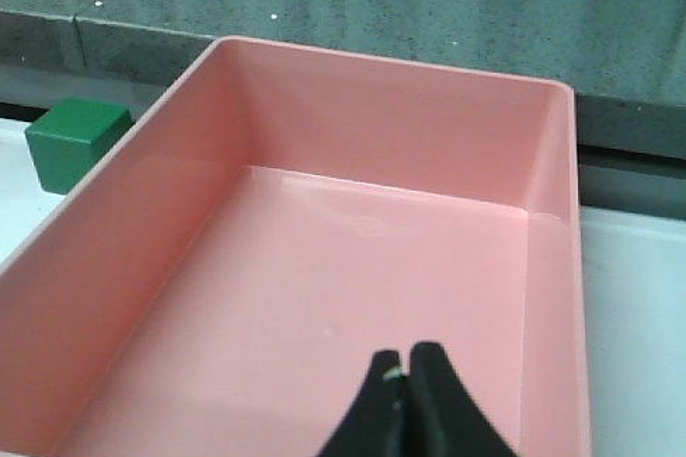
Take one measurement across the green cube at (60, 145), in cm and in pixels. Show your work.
True size ≈ 6.3 cm
Endpoints: (36, 170), (102, 104)
Size in pixels = √((102 - 36)² + (170 - 104)²) = 93 px
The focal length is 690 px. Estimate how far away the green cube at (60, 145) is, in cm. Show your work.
Distance from the camera = focal length · true size / size in pixels = 690 · 6.3 / 93 = 46.7 cm
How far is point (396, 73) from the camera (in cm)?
45.7
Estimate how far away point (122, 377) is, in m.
0.358
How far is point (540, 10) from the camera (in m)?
0.578
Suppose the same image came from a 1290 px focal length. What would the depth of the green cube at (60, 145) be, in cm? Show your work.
Distance from the camera = focal length · true size / size in pixels = 1290 · 6.3 / 93 = 87.4 cm
